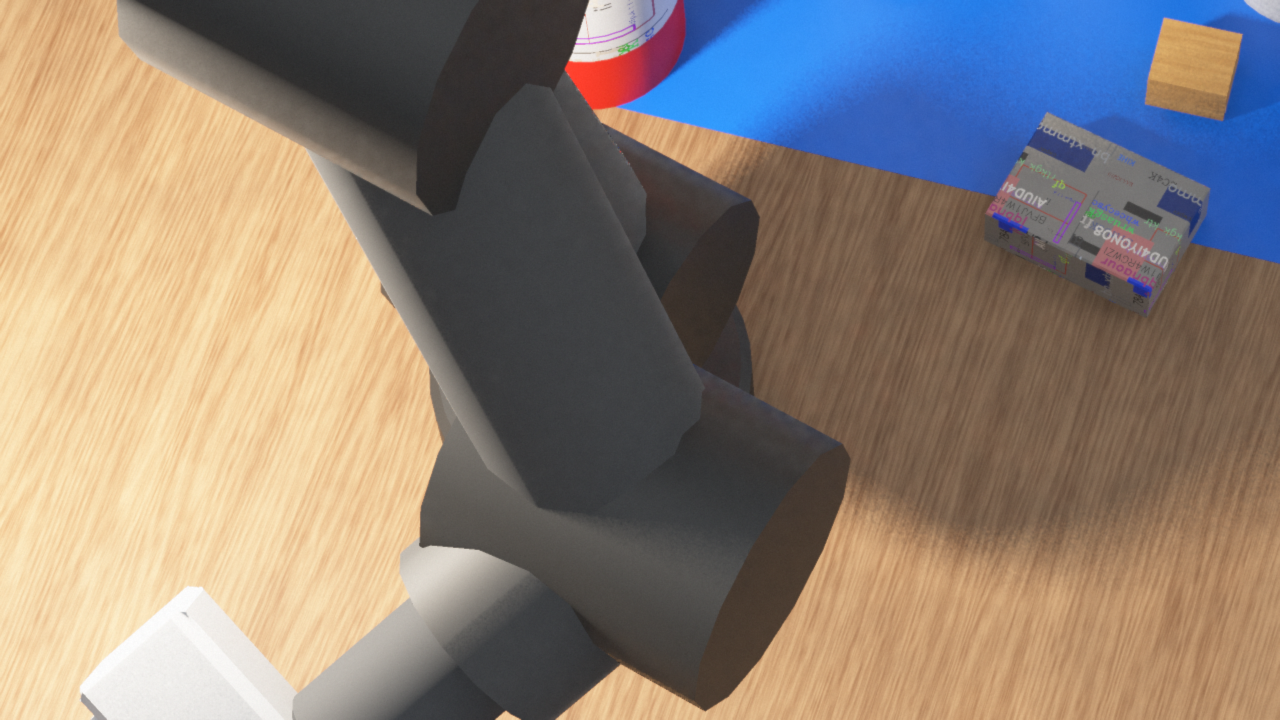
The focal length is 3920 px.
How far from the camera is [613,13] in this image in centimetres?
154.5

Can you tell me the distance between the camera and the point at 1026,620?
4.934 ft

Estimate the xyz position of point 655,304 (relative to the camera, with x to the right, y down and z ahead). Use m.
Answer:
(0.005, -0.017, 1.214)

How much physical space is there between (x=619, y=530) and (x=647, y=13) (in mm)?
394

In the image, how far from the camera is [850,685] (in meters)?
1.497

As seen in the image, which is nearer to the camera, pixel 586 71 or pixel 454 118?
pixel 454 118

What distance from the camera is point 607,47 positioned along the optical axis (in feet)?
5.138

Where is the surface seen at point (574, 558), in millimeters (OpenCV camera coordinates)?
(-20, 62, 1223)

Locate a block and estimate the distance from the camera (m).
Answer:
[1193, 69], 1.578 m

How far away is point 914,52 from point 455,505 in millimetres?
448

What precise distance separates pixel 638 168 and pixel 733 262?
57 millimetres

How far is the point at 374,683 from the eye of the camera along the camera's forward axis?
126.1 centimetres

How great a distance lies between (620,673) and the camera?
1.505 m

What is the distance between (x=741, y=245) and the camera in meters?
1.436

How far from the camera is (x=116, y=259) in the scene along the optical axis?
5.233 feet

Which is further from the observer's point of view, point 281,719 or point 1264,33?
point 1264,33

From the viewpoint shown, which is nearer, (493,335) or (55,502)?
(493,335)

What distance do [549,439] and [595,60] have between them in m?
0.401
